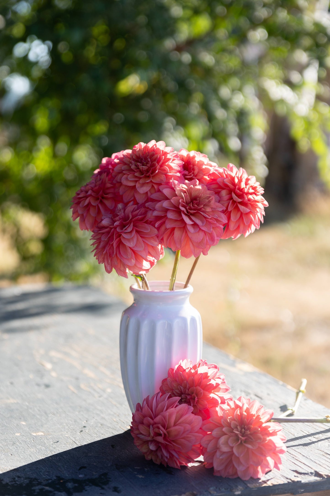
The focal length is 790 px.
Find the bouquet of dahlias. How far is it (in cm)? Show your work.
Location: (164, 207)
Edge pixels: (73, 217), (262, 197)
Size in the image = √((262 − 73)² + (217 − 197)²) = 190 px
Physical size ≈ 23.1 cm
Depth = focal length × physical size ÷ size in the image = 790 × 23.1 ÷ 190 = 96.0 cm
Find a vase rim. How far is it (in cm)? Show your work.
Location: (162, 288)
Edge pixels: (129, 288), (193, 288)
Size in the image = 193 − 129 = 64 px
Physical size ≈ 8.5 cm
Depth = focal length × physical size ÷ size in the image = 790 × 8.5 ÷ 64 = 104.9 cm
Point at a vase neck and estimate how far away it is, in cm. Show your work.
Location: (162, 293)
Edge pixels: (132, 294), (191, 293)
Size in the image = √((191 − 132)² + (294 − 293)²) = 59 px
Physical size ≈ 7.6 cm
Depth = focal length × physical size ÷ size in the image = 790 × 7.6 ÷ 59 = 101.8 cm
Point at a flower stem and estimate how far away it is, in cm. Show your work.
Location: (174, 270)
Edge pixels: (170, 290), (178, 249)
Size in the image = √((178 − 170)² + (290 − 249)²) = 42 px
Physical size ≈ 5.4 cm
Depth = focal length × physical size ÷ size in the image = 790 × 5.4 ÷ 42 = 101.6 cm
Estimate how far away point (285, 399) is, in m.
1.177
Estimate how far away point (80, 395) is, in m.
1.185
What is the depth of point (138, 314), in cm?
101.6
